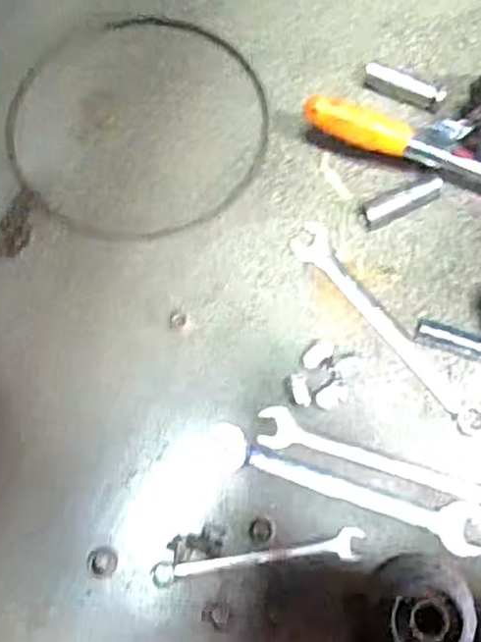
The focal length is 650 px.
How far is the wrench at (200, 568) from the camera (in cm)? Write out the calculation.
Opposite edges: (153, 566), (364, 538)
Actual size across the line of sight ≈ 18.3 cm
Apparent size = sqrt((364 - 153)^2 + (566 - 538)^2) = 213 px
Distance from the camera = focal length * actual size / apparent size = 650 * 18.3 / 213 = 55.8 cm
